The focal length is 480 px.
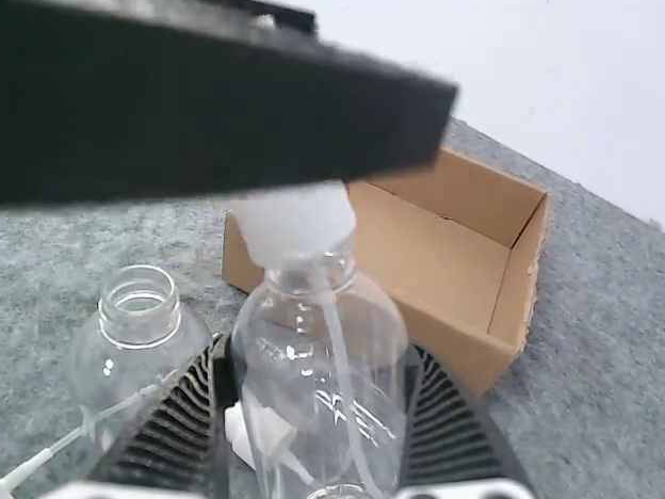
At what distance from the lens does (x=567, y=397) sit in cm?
29.1

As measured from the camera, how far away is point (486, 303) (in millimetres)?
340

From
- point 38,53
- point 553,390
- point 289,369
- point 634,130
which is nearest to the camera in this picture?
point 38,53

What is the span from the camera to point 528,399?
28.5 centimetres

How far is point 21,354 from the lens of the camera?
241mm

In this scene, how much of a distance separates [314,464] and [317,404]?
19 mm

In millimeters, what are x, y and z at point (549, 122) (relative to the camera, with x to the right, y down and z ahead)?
(222, -130, 490)

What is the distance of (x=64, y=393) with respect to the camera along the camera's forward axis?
9.14 inches

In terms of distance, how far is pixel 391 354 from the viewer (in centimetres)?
11.3

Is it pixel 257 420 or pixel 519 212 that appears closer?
pixel 257 420

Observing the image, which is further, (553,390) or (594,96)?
(594,96)

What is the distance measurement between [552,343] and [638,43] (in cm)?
28.2

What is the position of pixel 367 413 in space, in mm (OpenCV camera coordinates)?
(8, 39, 115)

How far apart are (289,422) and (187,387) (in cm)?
2.6

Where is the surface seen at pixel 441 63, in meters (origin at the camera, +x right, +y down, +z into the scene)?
(0.120, -0.204, 0.527)

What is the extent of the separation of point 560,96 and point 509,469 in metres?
0.474

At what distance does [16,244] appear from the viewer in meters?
0.287

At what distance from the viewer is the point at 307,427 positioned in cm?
11.6

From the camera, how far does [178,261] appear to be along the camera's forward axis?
0.303 m

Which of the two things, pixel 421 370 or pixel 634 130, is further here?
pixel 634 130

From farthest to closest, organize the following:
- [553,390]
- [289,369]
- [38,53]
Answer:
1. [553,390]
2. [289,369]
3. [38,53]

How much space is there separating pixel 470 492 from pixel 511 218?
0.329 metres
